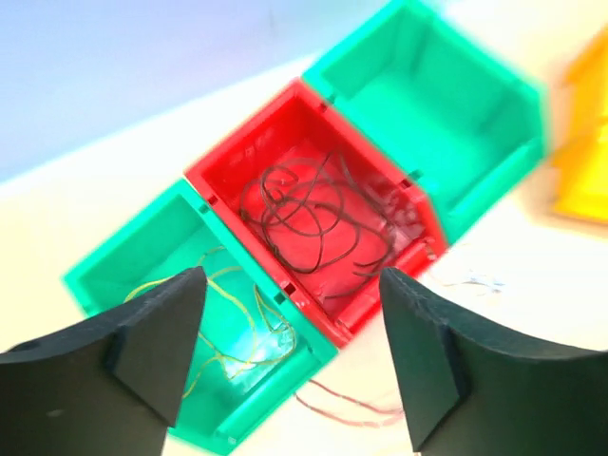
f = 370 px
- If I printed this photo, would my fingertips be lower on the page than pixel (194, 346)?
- No.
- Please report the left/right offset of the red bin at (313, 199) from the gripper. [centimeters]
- 1.3 cm to the right, roughly.
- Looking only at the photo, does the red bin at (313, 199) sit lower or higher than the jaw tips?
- In the photo, the red bin at (313, 199) appears higher than the jaw tips.
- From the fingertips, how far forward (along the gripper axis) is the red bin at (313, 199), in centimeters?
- 16.5 cm in the pointing direction.
